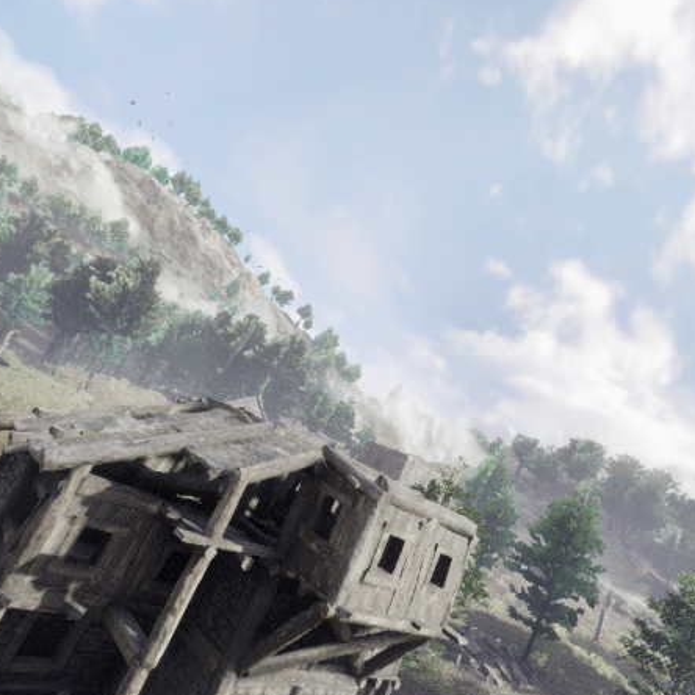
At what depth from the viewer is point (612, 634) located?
143 ft

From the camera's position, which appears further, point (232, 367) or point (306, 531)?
point (232, 367)

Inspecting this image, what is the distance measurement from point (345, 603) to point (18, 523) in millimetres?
8388

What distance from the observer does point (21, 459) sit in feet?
45.8

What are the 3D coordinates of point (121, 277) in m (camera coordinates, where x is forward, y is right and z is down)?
(48.33, -21.31, -6.23)

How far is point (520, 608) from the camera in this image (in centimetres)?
3988

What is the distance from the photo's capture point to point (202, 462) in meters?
12.0

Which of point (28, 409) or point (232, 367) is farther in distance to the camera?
point (232, 367)

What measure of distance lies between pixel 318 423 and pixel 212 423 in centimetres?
6370

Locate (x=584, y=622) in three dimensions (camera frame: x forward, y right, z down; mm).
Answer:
(44241, 22154, 25812)

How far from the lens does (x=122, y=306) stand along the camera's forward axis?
49148 mm

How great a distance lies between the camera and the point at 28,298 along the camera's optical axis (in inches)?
2200

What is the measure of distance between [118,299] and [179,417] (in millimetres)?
36970

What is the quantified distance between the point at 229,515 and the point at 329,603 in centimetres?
301

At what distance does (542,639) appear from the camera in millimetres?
34333

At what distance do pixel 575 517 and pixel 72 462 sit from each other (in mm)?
27874

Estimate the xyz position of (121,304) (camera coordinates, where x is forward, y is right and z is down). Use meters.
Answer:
(48.97, -21.71, -3.80)

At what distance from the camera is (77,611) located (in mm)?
11286

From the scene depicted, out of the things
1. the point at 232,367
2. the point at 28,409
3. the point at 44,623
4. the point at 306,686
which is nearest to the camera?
the point at 306,686

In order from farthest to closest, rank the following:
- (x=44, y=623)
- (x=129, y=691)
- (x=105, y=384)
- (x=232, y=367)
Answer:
(x=232, y=367) > (x=105, y=384) > (x=44, y=623) > (x=129, y=691)

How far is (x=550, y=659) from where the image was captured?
1221 inches

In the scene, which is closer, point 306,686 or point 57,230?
point 306,686

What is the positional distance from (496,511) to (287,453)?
2980 centimetres
